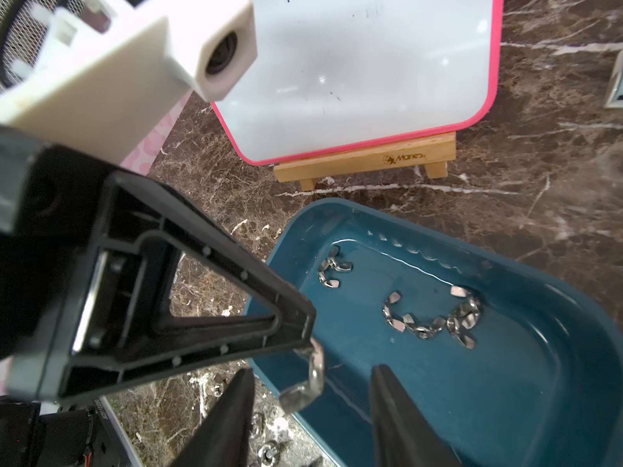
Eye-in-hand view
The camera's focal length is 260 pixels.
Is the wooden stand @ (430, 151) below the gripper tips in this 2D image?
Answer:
No.
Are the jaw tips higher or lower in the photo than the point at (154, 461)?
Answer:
The jaw tips are higher in the photo.
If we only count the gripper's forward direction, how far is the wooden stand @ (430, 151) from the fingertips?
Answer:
It's 17.6cm.
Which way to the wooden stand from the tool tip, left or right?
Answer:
Right!
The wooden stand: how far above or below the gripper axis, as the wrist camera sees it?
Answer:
4.6cm up.
